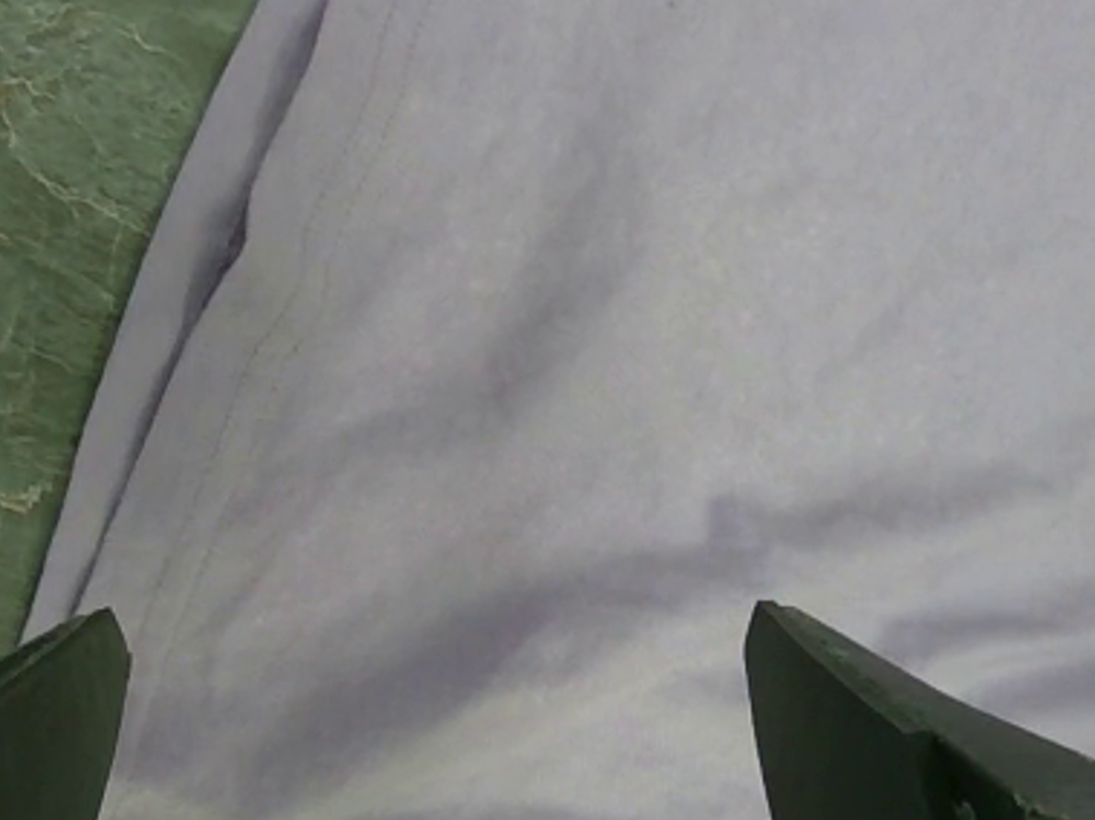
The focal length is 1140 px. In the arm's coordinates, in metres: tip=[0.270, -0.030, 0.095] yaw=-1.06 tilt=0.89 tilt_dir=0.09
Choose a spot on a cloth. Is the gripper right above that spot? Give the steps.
Cloth: at (706, 212)
Going straight down, the gripper lands at: (245, 558)
Gap right in the image ≈ 0.111 m
Gap up in the image ≈ 0.073 m
Image right, in the arm's axes = (cos(yaw), sin(yaw)) = (cos(-1.06), sin(-1.06)) = (0.489, -0.872)
Image up, in the arm's axes = (-sin(yaw), cos(yaw)) = (0.872, 0.489)
Move = gap right × image right + gap up × image up = 0.111 × (0.489, -0.872) + 0.073 × (0.872, 0.489) = (0.118, -0.061) m
New position = tip + move = (0.270, -0.030) + (0.118, -0.061) = (0.388, -0.091) m
Length of the move = √(0.118² + (-0.061)²) = 0.133 m
Lined up (within 0.02 m)? 0.133 ≥ 0.02, so no
